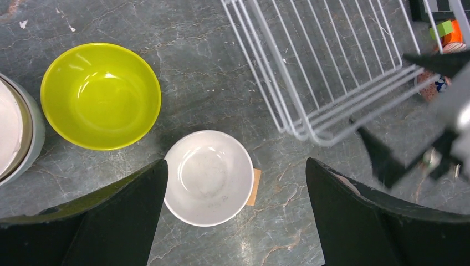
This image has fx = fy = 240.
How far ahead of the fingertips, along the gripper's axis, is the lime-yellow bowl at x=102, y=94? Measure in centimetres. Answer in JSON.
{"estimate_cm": 13.8}
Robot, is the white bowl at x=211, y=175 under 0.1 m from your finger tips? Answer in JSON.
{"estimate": false}
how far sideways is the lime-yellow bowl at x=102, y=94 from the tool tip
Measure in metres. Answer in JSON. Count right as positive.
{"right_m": -0.160}
